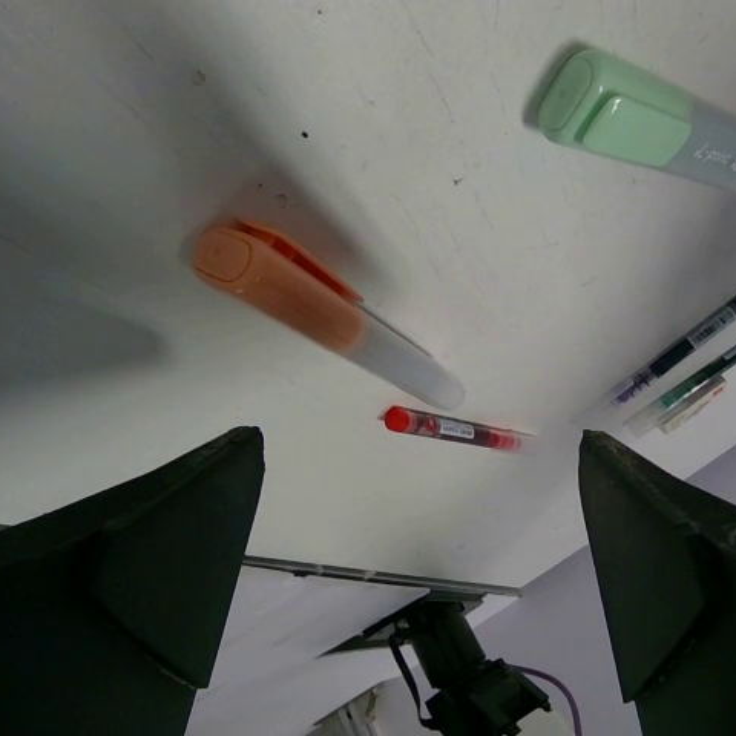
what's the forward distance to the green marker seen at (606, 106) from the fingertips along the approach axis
The axial distance from the jaws to the green marker seen at (606, 106) is 0.062 m.

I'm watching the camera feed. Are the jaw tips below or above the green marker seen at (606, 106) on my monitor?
The jaw tips appear below the green marker seen at (606, 106) in the photo.

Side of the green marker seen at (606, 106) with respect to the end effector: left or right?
To grasp the green marker seen at (606, 106), the jaws have to slide right.

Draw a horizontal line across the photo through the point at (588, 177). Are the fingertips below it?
Yes.

